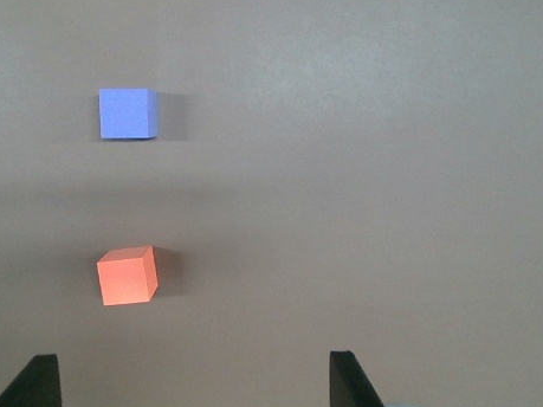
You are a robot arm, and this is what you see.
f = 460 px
In tool coordinates, the vertical delta from the gripper's pointing axis to the blue block @ x=125, y=109 is 12 centimeters up.
The distance from the fingertips to the orange block @ x=125, y=271 is 45 centimeters.
To center on the blue block @ x=125, y=109, the arm must translate left.
The axial distance from the jaws to the blue block @ x=125, y=109 is 41 centimeters.
